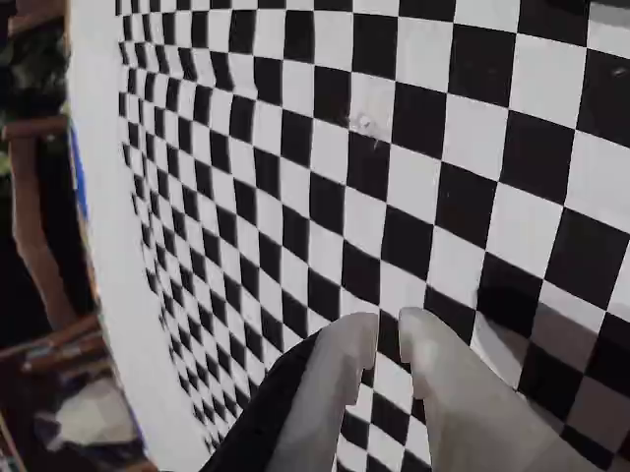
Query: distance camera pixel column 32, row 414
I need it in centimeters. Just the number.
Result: 110.1
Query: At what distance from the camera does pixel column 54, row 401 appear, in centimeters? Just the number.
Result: 115.8
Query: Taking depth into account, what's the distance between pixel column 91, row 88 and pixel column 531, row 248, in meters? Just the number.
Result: 0.428
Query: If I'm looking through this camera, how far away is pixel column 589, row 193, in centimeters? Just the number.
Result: 11.8
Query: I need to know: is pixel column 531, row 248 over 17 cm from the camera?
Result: no
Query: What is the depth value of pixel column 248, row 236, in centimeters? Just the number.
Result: 25.1
